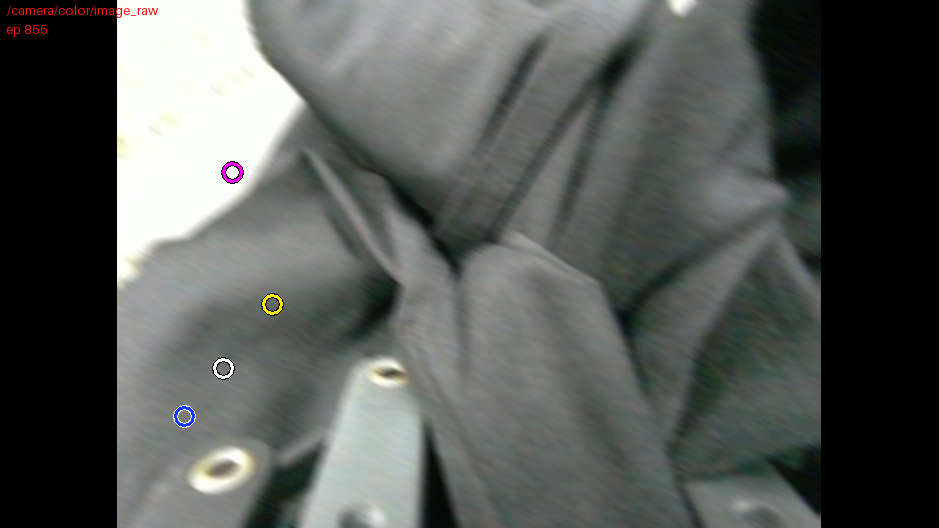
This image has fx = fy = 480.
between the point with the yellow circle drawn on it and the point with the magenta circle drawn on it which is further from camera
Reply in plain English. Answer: Measured from the camera, the farther of the point with the yellow circle drawn on it and the point with the magenta circle drawn on it is the point with the magenta circle drawn on it.
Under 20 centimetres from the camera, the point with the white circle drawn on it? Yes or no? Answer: yes
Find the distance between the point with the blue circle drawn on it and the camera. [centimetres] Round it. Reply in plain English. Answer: In camera coordinates, the point with the blue circle drawn on it has a depth of 12 centimetres.
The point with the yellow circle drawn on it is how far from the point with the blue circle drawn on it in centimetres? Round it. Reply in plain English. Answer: The distance of the point with the blue circle drawn on it from the point with the yellow circle drawn on it is about 4 centimetres.
